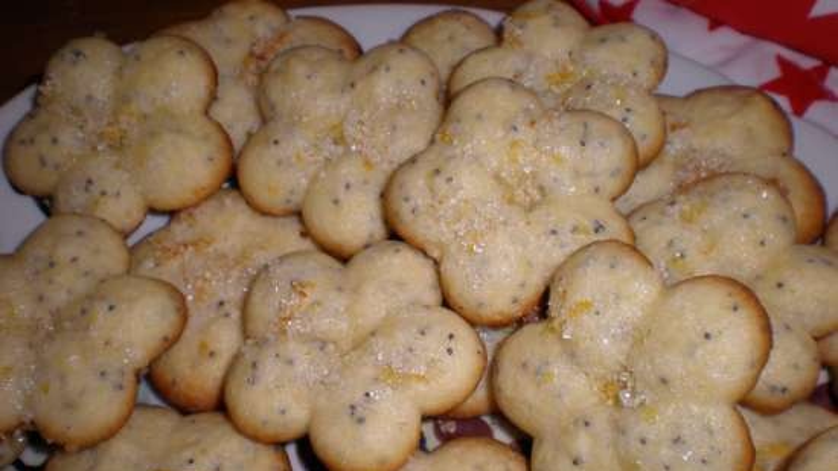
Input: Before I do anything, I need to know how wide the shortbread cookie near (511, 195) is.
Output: I'd estimate 5.0 cm.
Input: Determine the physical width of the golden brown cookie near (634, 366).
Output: I'd estimate 5.8 cm.
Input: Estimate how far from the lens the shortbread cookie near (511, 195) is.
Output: I'd say 28.6 cm.
